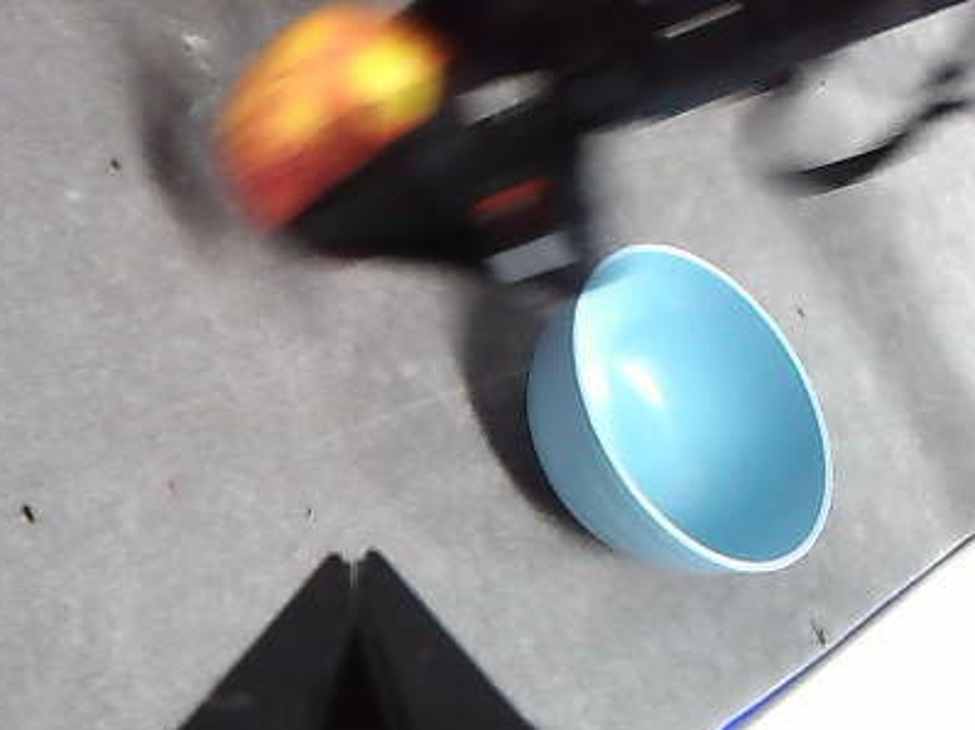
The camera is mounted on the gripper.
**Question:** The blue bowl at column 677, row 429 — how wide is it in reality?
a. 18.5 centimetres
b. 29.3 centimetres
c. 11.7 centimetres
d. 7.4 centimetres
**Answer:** c. 11.7 centimetres

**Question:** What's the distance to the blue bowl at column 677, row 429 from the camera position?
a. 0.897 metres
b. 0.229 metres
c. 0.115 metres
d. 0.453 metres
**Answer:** d. 0.453 metres

